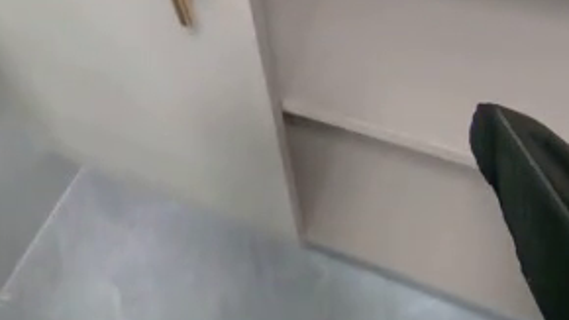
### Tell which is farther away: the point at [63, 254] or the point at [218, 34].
The point at [63, 254].

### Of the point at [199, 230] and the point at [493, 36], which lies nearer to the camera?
The point at [493, 36].

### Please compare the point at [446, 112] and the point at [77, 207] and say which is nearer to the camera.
The point at [446, 112].

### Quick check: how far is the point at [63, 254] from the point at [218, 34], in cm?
Around 69.7 centimetres.

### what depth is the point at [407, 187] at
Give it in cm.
Around 87.3 centimetres.

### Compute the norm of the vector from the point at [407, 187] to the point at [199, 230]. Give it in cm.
Around 32.8 centimetres.

